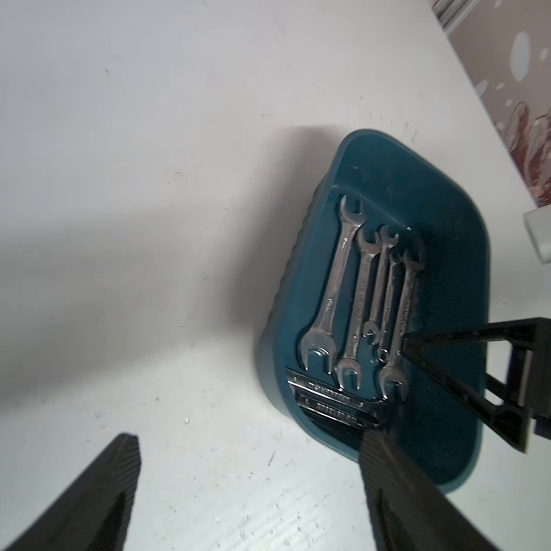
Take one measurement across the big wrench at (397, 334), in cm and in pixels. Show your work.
Actual size ≈ 12.2 cm
Edges: (392, 382), (408, 256)
Apparent size = √((408 − 392)² + (382 − 256)²) = 127 px
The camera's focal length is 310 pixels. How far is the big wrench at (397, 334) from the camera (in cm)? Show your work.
Depth = focal length × actual size / apparent size = 310 × 12.2 / 127 = 29.8 cm
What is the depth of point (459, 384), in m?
0.185
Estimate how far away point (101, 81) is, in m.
0.268
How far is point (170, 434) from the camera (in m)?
0.205
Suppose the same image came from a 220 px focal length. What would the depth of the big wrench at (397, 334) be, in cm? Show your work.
Depth = focal length × actual size / apparent size = 220 × 12.2 / 127 = 21.1 cm
